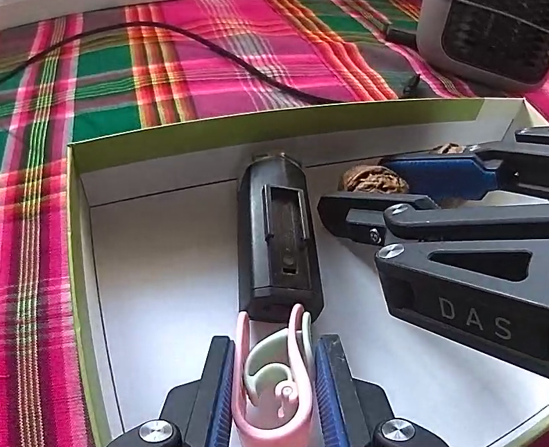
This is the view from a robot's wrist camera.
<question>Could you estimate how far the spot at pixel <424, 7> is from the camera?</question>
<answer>27 cm</answer>
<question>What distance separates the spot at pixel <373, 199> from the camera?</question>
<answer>15 cm</answer>
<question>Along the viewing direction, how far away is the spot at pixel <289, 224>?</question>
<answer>15 cm</answer>
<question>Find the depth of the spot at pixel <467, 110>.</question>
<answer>20 cm</answer>
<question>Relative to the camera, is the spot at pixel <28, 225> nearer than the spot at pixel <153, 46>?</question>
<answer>yes</answer>
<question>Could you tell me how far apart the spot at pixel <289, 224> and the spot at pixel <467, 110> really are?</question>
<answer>13 cm</answer>
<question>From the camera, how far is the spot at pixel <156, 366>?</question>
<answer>13 cm</answer>
